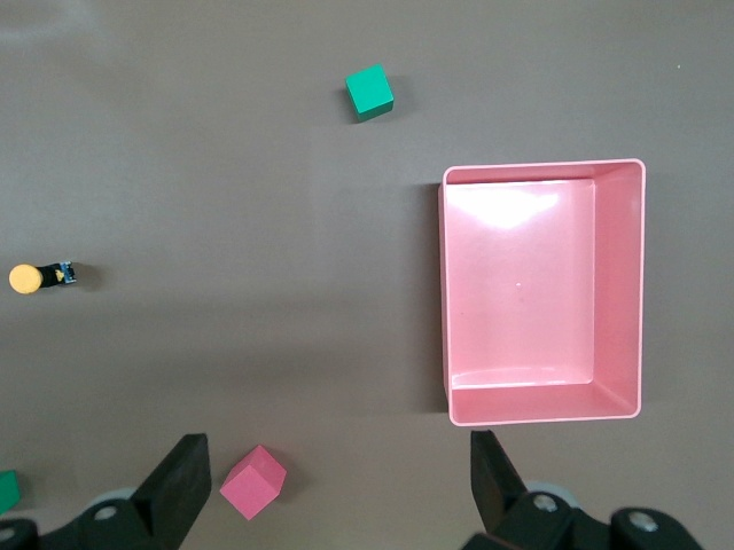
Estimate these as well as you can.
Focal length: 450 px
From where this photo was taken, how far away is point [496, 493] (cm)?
around 12 cm

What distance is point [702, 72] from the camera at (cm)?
around 60 cm

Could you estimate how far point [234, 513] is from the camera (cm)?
around 68 cm

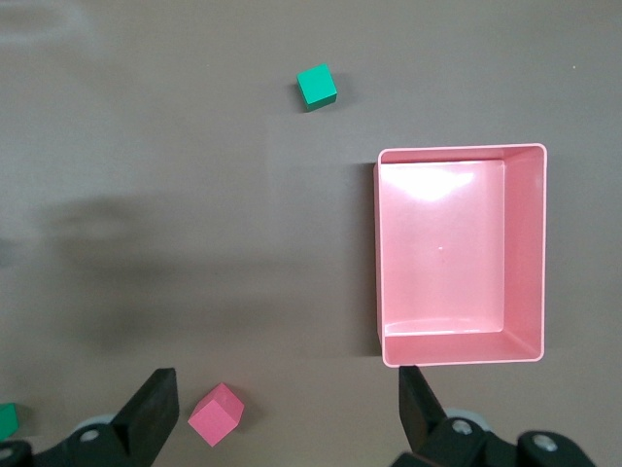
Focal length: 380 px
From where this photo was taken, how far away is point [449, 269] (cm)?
around 64 cm

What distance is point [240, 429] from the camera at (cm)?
around 67 cm

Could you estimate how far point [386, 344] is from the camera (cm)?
around 62 cm

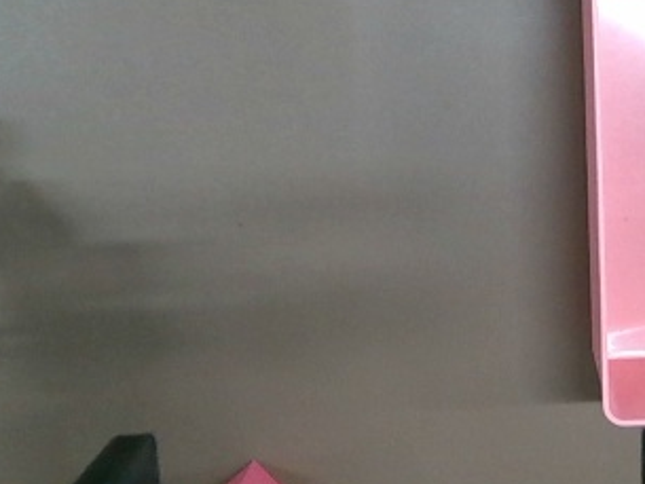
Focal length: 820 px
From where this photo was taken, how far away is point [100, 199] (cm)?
around 68 cm

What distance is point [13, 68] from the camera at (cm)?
around 67 cm

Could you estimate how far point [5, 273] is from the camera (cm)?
around 71 cm

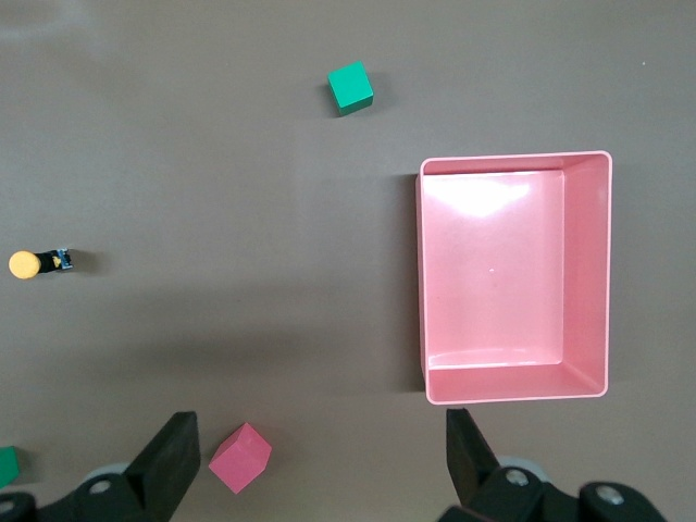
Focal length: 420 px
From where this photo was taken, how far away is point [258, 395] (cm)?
around 66 cm

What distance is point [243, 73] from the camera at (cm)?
around 61 cm

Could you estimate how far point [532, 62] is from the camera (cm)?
around 60 cm

